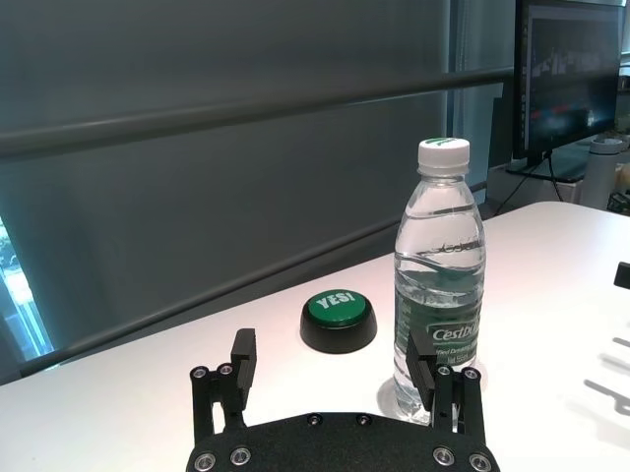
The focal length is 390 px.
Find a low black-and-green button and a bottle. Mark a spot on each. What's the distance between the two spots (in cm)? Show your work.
Low black-and-green button: at (338, 324), depth ≈ 39.5 cm
Bottle: at (440, 243), depth ≈ 24.8 cm
Difference in the image plane ≈ 10.3 cm
Depth difference = 39.5 - 24.8 = 14.7 cm
Distance = √(difference in the image plane² + depth difference²) = √(10.3² + 14.7²) = 17.9 cm
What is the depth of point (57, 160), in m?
0.654
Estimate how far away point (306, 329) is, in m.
0.413
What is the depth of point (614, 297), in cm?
45.0
